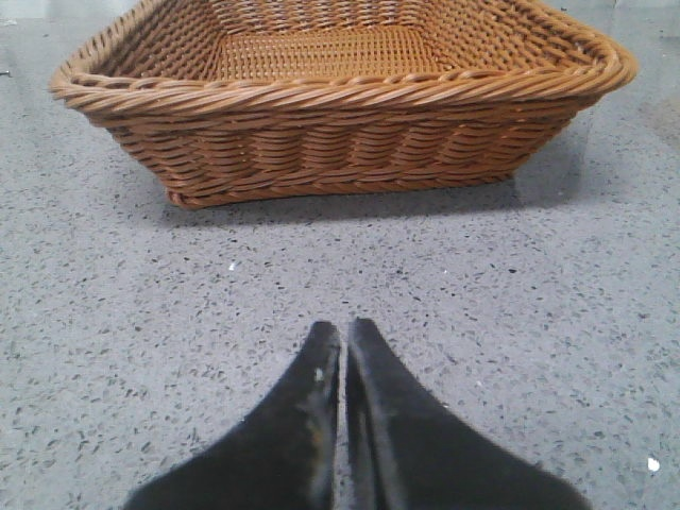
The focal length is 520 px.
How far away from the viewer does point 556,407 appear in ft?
0.518

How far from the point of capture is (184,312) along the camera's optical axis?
19.4 centimetres

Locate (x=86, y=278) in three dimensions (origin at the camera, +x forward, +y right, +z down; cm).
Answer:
(21.1, -10.2, 1.8)

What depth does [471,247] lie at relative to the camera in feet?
0.735

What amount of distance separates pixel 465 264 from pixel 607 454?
0.087 metres

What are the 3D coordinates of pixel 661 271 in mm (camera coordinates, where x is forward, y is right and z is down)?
(208, 126, 15)

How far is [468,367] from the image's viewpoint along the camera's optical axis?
0.171 m

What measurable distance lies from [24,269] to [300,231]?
114 mm

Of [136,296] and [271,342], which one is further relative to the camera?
[136,296]

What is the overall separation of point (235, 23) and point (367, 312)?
1.197 feet

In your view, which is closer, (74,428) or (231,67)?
(74,428)

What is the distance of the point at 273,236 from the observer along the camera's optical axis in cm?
23.2

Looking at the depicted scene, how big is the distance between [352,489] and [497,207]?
0.185 m

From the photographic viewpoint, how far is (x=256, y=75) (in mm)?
377

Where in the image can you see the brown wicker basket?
(340, 128)

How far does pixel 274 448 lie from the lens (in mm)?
62

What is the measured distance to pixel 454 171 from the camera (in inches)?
9.78

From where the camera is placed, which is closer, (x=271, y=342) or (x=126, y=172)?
(x=271, y=342)
